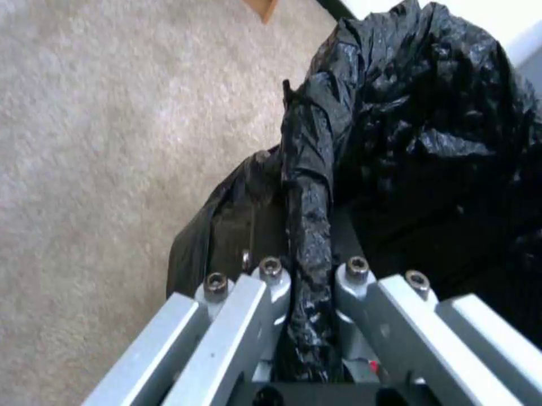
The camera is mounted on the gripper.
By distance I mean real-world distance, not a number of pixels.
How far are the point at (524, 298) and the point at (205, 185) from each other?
Looks like 36.7 cm.

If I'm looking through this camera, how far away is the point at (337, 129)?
Somewhere near 12.4 cm.

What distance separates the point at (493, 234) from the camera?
Close to 20.6 cm.

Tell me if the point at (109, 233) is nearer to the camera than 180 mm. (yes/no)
No

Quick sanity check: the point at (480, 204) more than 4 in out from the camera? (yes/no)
Yes

